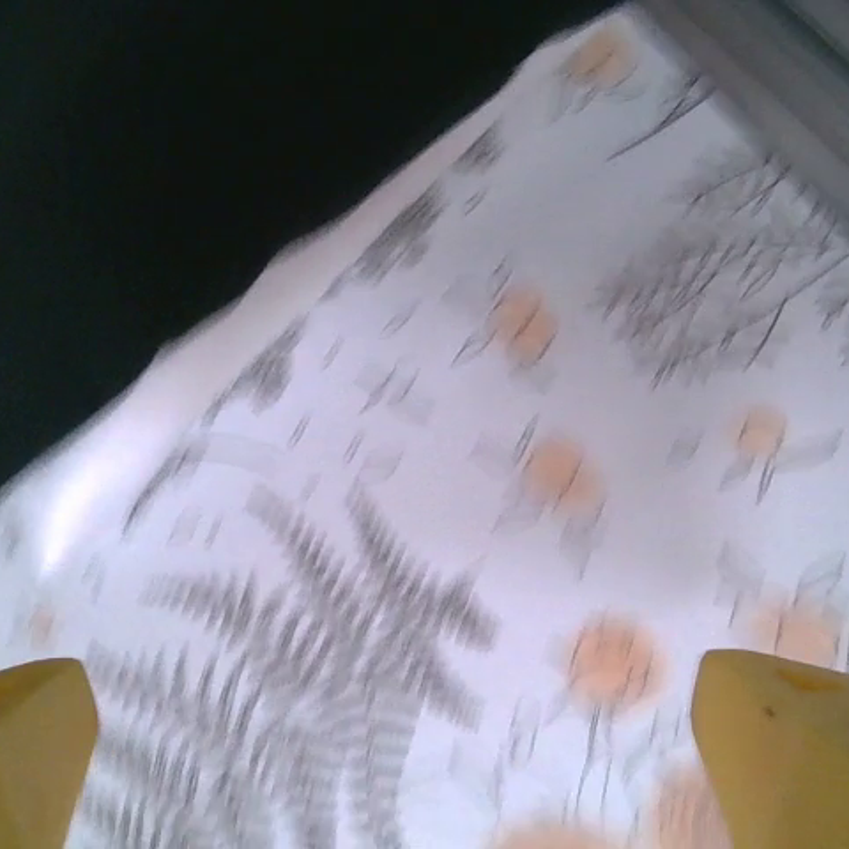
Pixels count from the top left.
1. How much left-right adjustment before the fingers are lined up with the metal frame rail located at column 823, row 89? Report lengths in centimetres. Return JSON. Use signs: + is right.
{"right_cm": 8.5}
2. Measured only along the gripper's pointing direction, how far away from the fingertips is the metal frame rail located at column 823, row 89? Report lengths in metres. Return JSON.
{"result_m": 0.079}
